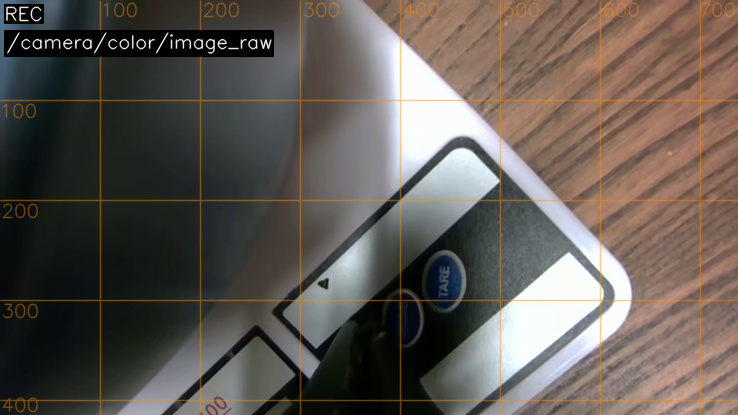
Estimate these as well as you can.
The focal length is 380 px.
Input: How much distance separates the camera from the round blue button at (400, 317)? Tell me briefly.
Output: Approximately 0.097 metres.
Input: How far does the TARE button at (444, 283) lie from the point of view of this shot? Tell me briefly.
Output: Maybe 0.094 metres.
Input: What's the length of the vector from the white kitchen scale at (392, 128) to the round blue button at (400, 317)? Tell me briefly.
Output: Looks like 0.048 metres.
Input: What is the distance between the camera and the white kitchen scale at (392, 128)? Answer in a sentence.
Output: It's roughly 0.094 metres from the lens.
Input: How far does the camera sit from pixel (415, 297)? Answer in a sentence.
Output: The depth is 0.096 metres.
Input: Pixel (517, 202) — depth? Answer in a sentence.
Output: I'd say 0.091 metres.
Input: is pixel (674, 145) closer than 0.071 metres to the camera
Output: no
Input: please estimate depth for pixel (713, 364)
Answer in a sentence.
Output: The depth is 0.099 metres.
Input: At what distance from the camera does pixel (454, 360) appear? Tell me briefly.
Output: 0.096 metres.
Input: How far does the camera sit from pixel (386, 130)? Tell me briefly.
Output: Looks like 0.095 metres.
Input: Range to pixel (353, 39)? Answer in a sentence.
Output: It's roughly 0.096 metres from the lens.
